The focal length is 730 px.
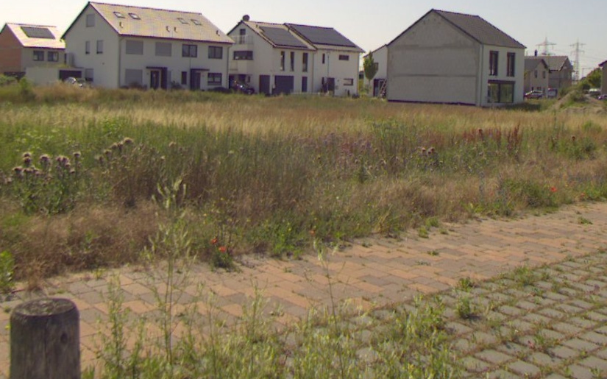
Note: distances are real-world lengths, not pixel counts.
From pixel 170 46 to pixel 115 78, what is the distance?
710 cm

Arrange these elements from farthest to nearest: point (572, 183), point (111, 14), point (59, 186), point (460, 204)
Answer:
point (111, 14) > point (572, 183) > point (460, 204) > point (59, 186)

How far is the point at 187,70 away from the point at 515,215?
71917mm

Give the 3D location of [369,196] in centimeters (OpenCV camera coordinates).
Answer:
(67, 6, 760)

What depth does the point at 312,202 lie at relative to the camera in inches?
269

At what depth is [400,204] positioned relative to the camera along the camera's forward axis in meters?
7.47

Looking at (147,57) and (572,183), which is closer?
(572,183)

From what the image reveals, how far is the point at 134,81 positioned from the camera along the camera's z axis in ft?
236

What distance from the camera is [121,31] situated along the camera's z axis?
70.8 m

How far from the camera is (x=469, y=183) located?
966 centimetres

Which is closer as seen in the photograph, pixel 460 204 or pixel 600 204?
pixel 460 204

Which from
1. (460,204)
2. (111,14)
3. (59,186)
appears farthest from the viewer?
(111,14)

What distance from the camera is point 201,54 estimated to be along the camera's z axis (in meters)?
78.3

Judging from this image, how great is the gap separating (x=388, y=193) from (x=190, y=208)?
208 centimetres

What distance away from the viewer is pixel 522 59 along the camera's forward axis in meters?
75.7

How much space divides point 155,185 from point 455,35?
69076 millimetres

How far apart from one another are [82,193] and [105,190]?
0.71 ft

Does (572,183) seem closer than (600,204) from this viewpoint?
No

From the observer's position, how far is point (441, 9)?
74579 millimetres

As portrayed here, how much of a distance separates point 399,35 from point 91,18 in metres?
33.1

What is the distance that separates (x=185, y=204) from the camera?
7.66 meters

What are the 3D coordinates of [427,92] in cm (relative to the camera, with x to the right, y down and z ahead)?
(1279, -983, 7620)

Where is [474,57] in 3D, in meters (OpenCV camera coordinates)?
(16.75, -12.56, 71.50)
